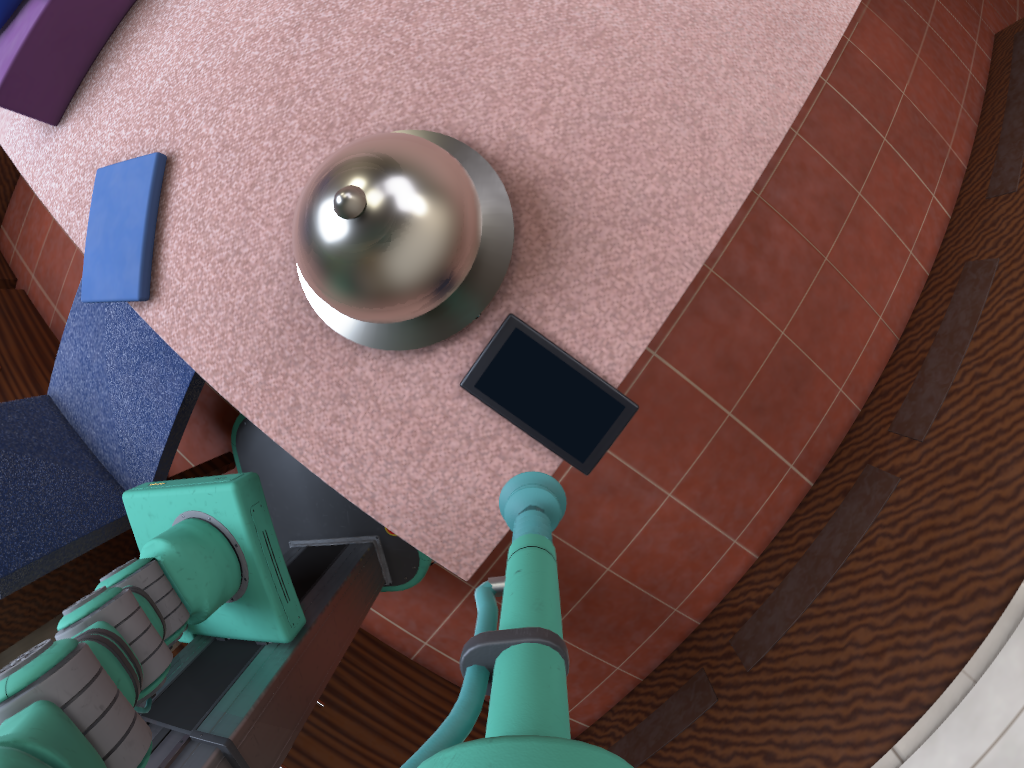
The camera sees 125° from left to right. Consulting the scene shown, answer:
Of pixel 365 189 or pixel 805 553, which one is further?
pixel 805 553

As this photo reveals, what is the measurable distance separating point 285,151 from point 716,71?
55.9 cm

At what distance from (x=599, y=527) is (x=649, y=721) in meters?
0.701

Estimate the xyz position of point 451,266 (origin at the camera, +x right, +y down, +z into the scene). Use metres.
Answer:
(-0.056, -0.108, 0.422)

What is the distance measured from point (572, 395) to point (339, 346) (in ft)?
0.902

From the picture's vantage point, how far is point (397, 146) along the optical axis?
0.387 metres

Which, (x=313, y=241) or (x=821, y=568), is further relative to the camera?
(x=821, y=568)

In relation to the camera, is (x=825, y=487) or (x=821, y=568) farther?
(x=825, y=487)

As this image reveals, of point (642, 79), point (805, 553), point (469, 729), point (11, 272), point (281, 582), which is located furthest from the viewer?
point (11, 272)

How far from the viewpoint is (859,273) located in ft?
4.004

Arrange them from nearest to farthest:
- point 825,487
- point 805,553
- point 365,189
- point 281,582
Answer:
1. point 365,189
2. point 281,582
3. point 805,553
4. point 825,487

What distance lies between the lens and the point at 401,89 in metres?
0.489

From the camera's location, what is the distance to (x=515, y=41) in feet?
1.560

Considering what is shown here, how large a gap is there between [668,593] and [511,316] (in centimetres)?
124.6

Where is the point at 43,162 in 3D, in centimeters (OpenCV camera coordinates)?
(-91.1, -43.1, 51.3)

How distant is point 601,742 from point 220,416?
1.736 meters

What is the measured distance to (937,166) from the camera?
1.146 meters

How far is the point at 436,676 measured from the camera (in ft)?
4.667

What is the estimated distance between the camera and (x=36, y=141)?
509mm

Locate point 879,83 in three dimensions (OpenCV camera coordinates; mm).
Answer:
(1378, -1126, 1124)

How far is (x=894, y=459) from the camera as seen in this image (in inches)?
39.89

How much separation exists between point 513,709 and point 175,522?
2.660 ft

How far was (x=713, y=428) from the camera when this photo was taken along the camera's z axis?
1299 millimetres
